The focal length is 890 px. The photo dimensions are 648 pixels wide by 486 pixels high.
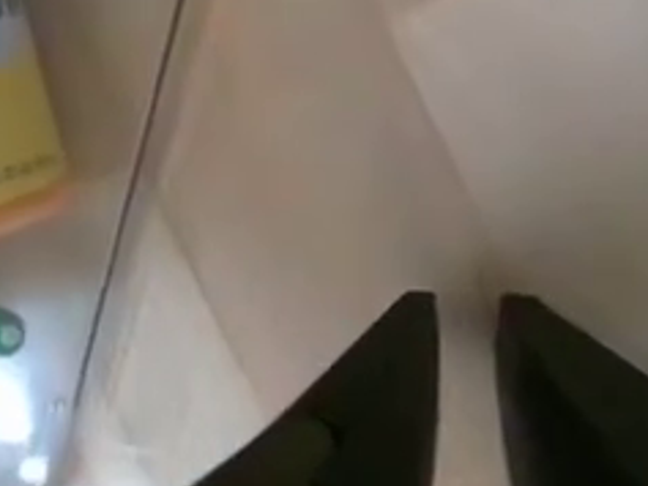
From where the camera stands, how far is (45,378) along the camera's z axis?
134 mm

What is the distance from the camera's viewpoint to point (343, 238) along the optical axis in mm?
99

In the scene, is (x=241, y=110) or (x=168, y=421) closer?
(x=241, y=110)

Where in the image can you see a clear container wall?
(146, 77)

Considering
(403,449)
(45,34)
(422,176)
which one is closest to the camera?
(403,449)

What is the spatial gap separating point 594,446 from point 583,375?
0.011 meters

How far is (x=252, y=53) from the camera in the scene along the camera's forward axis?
97mm

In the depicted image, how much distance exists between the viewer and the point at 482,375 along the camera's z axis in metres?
0.096

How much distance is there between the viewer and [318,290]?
0.339ft

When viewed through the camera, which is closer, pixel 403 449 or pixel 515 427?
pixel 403 449

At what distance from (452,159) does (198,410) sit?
5.3cm

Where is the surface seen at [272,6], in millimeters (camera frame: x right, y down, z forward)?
(-5, -25, 94)

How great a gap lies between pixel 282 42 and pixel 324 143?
0.46 inches

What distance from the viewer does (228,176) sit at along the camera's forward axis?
4.12 inches

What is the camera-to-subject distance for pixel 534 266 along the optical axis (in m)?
0.088

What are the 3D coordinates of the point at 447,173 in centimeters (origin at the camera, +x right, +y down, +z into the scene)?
(1.3, -0.7, 8.9)

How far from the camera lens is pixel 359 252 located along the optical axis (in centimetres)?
9.8
